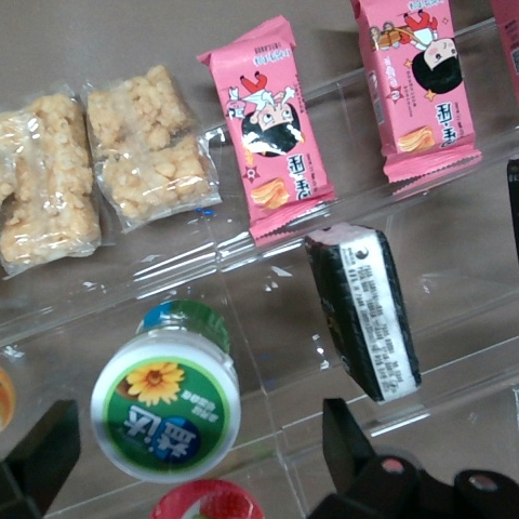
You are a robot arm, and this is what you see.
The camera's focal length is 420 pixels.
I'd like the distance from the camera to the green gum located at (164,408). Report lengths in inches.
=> About 5.9 inches.
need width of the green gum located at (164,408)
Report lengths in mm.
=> About 54 millimetres.
